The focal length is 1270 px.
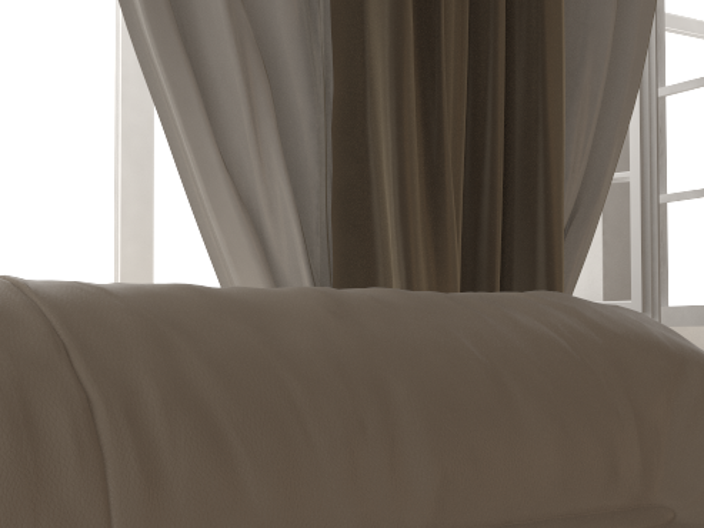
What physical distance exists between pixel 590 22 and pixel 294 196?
0.73 metres

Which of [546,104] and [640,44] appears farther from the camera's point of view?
[640,44]

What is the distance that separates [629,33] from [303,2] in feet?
2.58

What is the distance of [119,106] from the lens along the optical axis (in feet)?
9.02

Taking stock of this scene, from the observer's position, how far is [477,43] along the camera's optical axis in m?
2.19

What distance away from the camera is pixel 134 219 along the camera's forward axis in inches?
108

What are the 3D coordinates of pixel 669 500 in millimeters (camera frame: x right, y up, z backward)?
(319, -240, -1317)

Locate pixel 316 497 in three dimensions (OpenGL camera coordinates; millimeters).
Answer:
(-29, -191, -1036)

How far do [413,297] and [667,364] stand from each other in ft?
0.94

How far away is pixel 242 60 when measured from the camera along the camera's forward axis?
75.6 inches

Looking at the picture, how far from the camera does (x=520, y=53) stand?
222cm

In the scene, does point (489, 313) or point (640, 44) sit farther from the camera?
point (640, 44)

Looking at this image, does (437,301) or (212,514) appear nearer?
(212,514)

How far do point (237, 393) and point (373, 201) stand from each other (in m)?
0.99

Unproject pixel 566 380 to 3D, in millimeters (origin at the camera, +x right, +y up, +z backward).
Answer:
(213, -117, -1292)

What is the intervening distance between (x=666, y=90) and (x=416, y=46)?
140 centimetres

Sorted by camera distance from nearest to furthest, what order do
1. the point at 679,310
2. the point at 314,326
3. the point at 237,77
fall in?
the point at 314,326, the point at 237,77, the point at 679,310

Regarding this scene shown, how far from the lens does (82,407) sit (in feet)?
3.09

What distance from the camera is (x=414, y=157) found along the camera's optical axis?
1.95m

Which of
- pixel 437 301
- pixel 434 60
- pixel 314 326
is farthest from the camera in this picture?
pixel 434 60

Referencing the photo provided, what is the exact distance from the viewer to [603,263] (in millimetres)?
2973

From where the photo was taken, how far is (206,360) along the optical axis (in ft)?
3.45

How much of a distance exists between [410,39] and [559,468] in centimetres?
93
